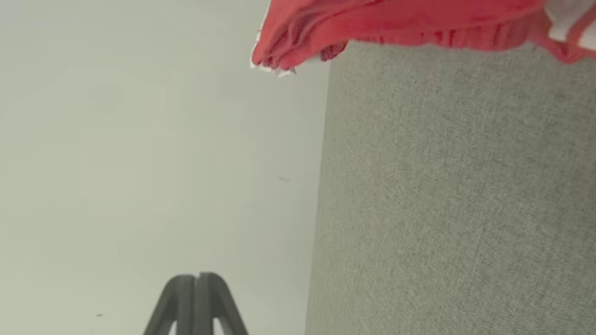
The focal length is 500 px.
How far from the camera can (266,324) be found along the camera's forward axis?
1.988 feet

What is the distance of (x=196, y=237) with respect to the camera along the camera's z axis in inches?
22.34

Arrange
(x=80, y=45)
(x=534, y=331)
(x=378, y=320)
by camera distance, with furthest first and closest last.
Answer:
(x=80, y=45)
(x=378, y=320)
(x=534, y=331)

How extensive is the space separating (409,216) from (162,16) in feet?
1.21

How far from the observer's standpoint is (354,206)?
0.36 meters

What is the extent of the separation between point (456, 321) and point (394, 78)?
0.488 ft

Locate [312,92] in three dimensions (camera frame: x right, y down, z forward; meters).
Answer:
(0.013, -0.080, 0.581)

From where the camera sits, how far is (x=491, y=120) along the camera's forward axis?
218 mm

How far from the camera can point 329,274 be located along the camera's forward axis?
41.1 cm

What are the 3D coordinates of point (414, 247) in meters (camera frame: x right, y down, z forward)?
(0.062, 0.043, 0.274)

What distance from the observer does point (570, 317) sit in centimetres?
17.0

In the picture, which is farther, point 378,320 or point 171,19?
point 171,19

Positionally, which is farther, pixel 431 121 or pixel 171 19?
pixel 171 19

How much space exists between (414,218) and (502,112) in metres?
0.08

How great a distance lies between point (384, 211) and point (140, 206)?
326 mm

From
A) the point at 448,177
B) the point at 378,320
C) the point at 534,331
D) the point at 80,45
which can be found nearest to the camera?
the point at 534,331

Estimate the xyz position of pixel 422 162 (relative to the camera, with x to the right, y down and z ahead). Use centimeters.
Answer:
(6.3, -0.1, 27.3)

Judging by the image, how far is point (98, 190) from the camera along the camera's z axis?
0.53 metres

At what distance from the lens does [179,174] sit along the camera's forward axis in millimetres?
555

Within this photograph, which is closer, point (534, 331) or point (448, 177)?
point (534, 331)

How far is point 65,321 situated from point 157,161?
0.22 metres

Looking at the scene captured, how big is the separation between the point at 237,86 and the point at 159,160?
0.12m

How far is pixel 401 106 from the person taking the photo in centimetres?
30.3
